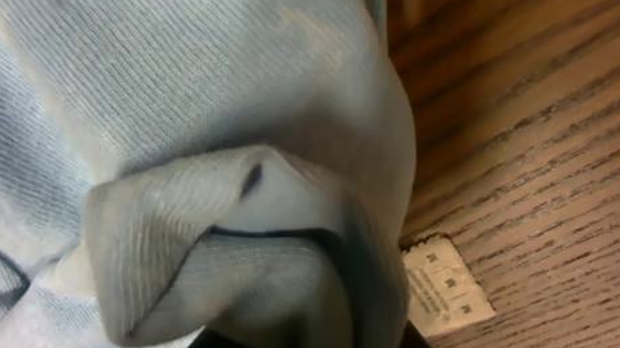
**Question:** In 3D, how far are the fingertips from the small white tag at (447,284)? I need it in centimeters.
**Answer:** about 3.3cm

